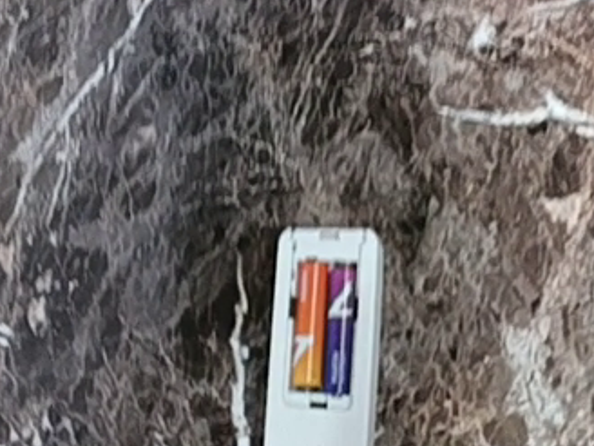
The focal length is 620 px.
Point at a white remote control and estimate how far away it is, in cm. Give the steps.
Position in the image: (328, 281)
Opposite edges: (265, 436), (372, 443)
Apparent size = √((372 − 265)² + (443 − 436)²) = 107 px
Physical size ≈ 3.6 cm
Depth = focal length × physical size / apparent size = 620 × 3.6 / 107 = 20.9 cm
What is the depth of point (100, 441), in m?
0.235
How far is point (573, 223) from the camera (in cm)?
21.6
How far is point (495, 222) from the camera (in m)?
0.223
